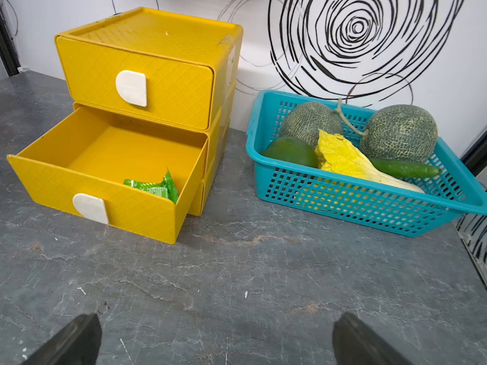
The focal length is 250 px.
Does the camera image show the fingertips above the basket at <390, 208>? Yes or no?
No
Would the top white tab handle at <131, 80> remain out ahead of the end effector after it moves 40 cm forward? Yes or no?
No
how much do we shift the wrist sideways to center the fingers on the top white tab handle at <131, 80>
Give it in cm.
9.7 cm left
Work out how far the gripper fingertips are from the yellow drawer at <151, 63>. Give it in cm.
25.5 cm
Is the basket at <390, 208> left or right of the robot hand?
Right
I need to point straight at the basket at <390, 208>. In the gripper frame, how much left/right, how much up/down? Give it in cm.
26.3 cm right, then 10.8 cm down
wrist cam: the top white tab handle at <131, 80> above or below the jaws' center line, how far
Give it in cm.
6.3 cm up
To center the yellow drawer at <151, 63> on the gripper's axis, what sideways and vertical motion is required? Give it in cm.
7.3 cm left, then 7.9 cm up
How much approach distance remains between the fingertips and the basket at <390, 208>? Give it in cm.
25.9 cm
